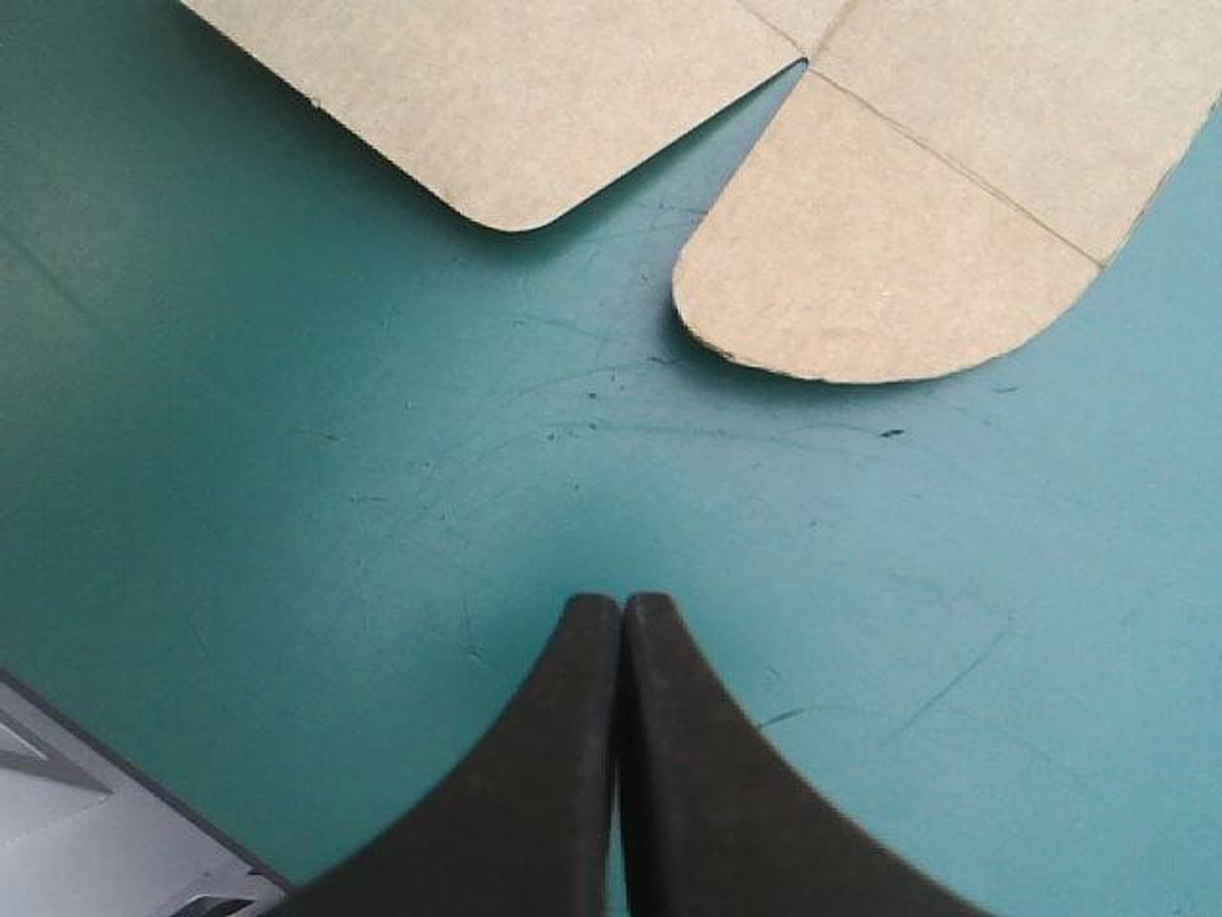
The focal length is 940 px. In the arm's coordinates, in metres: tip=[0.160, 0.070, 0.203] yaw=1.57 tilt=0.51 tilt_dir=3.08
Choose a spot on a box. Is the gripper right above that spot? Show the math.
Box: pixel (898, 249)
Where the gripper would land: (594, 606)
Gap right in the picture ≈ 0.079 m
Gap up in the picture ≈ 0.097 m
Picture right, in the arm's axes = (cos(yaw), sin(yaw)) = (cos(1.57), sin(1.57)) = (0.001, 1.000)
Picture up, in the arm's axes = (-sin(yaw), cos(yaw)) = (-1.000, 0.001)
Move = gap right * picture right + gap up * picture up = 0.079 * (0.001, 1.000) + 0.097 * (-1.000, 0.001) = (-0.097, 0.079) m
New position = tip + move = (0.160, 0.070) + (-0.097, 0.079) = (0.063, 0.149) m
Distance to move = sqrt((-0.097)^2 + 0.079^2) = 0.125 m
Lined up (within 0.02 m)? 0.125 >= 0.02, so no
